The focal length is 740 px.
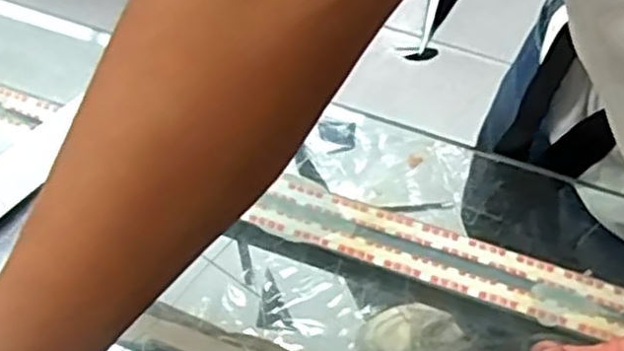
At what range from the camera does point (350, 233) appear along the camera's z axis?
0.470 m

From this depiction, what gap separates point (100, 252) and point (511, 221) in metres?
0.586

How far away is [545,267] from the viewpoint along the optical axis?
0.460m

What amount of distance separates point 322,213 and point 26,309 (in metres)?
0.220

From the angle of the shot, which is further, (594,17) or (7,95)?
(7,95)

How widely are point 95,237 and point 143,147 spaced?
1.67 inches

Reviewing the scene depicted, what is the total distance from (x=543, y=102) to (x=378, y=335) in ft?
2.762

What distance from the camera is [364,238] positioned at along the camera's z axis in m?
0.468

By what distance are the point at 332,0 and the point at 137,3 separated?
0.078m

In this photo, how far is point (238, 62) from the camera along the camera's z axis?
28.4 centimetres

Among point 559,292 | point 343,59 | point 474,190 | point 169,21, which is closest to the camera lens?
point 169,21

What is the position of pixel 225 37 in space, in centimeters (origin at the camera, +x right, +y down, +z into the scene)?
(-3.3, -5.1, 28.0)

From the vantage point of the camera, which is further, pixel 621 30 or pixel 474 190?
pixel 474 190

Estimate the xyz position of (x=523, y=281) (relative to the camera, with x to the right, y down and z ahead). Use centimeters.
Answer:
(13.0, 6.5, 45.6)

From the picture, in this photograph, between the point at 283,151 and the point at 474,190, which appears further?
the point at 474,190

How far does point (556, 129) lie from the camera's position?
0.524m

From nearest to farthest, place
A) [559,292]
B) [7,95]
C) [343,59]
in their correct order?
[343,59] < [559,292] < [7,95]

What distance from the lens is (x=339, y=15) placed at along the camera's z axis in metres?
0.292

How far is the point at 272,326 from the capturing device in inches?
51.33

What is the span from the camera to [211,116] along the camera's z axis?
0.288 m

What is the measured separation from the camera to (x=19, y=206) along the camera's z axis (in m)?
0.456

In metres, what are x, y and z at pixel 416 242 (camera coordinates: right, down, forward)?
(0.066, 0.042, 0.468)

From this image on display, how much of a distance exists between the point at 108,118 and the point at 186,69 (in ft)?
0.126
